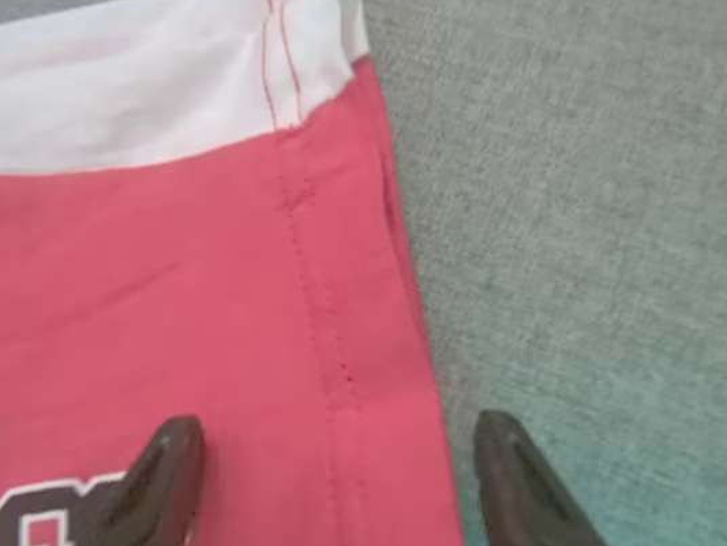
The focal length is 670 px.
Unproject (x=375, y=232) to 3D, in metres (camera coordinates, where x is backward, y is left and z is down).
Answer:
(-0.115, -0.002, -0.006)

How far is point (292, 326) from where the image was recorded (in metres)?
0.11

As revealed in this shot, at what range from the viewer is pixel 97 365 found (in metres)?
0.11

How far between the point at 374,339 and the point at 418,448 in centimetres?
1.9

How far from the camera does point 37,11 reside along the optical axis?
0.15 m

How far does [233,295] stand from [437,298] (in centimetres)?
3.4

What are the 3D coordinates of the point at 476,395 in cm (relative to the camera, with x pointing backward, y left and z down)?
(-10.6, -1.8, 1.9)

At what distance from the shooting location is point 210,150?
130mm

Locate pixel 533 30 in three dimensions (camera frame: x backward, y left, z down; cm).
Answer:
(-13.8, -3.2, -4.5)

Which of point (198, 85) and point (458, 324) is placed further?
point (198, 85)

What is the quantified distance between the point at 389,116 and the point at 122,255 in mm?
55

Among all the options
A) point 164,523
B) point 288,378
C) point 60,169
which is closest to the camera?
point 164,523

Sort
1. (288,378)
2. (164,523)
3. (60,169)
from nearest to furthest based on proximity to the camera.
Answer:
1. (164,523)
2. (288,378)
3. (60,169)

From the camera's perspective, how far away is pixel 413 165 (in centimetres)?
12.6

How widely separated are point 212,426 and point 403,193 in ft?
0.17

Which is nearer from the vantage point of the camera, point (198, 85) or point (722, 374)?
point (722, 374)

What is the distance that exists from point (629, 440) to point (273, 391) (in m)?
0.06

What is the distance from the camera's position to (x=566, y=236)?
117mm

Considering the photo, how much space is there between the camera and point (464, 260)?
11.6 centimetres

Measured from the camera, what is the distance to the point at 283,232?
0.386ft

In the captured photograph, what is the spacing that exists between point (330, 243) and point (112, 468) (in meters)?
0.05

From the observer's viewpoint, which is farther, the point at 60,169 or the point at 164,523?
the point at 60,169

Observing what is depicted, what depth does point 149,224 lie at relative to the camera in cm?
12.3
